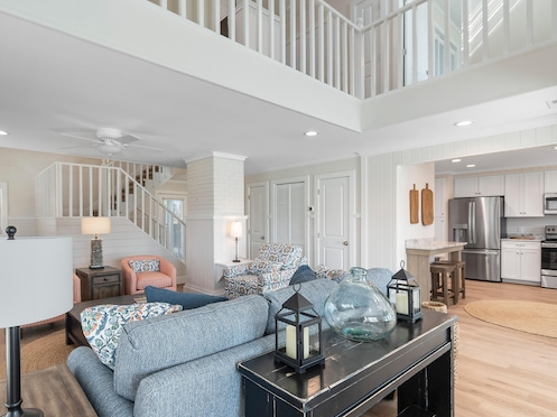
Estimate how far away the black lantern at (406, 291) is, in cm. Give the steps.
Edges: (394, 273), (418, 320)
Physical size: about 30.3 cm
Size in the image = sqrt((418 - 394)^2 + (320 - 273)^2) = 53 px
Focal length: about 320 px
Depth = focal length * physical size / size in the image = 320 * 30.3 / 53 = 182.9 cm
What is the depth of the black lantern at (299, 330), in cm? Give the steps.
Edges: (298, 287), (302, 373)
Physical size: about 34.8 cm
Size in the image = sqrt((302 - 298)^2 + (373 - 287)^2) = 86 px
Depth = focal length * physical size / size in the image = 320 * 34.8 / 86 = 129.5 cm
